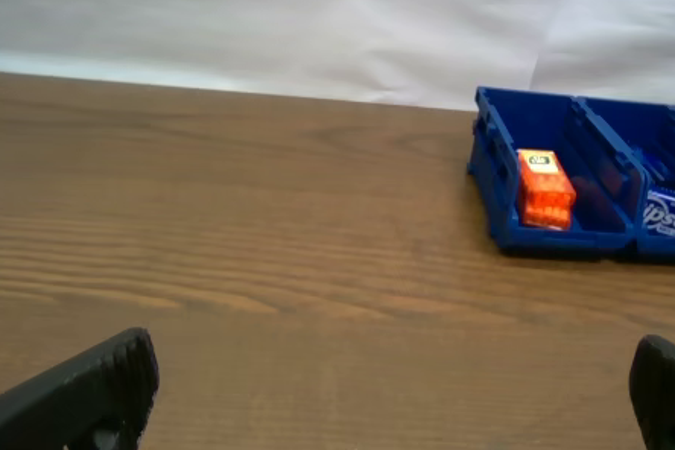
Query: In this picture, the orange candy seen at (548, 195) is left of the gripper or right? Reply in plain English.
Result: Relative to my fingers, the orange candy seen at (548, 195) is on my right.
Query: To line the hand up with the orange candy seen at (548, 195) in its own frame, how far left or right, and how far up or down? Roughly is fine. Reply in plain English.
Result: Aligning the claw with the orange candy seen at (548, 195) in the end effector's frame takes 12 cm right and 12 cm down.
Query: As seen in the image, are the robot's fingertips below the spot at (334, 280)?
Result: Yes.
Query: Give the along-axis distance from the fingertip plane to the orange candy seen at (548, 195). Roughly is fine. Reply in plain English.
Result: The approach depth from the fingertips to the orange candy seen at (548, 195) is about 29 cm.
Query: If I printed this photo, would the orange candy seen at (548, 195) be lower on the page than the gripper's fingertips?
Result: No.
